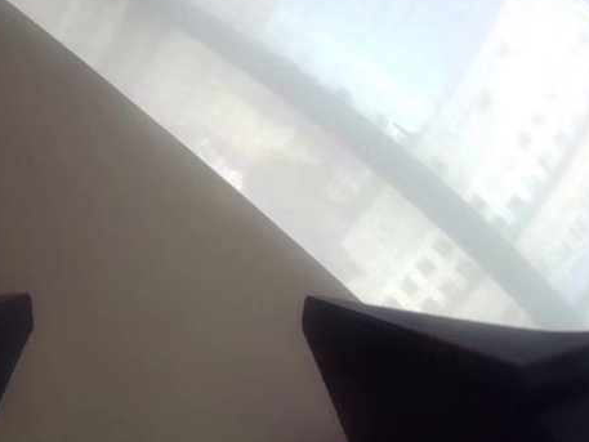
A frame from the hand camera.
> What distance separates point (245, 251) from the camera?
47.1 cm
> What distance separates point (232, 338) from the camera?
33.3 cm
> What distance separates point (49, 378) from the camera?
19.3 cm
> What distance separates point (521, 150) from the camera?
62.7 cm
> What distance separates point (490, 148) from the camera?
64.0 cm
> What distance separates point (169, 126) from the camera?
78.6 cm
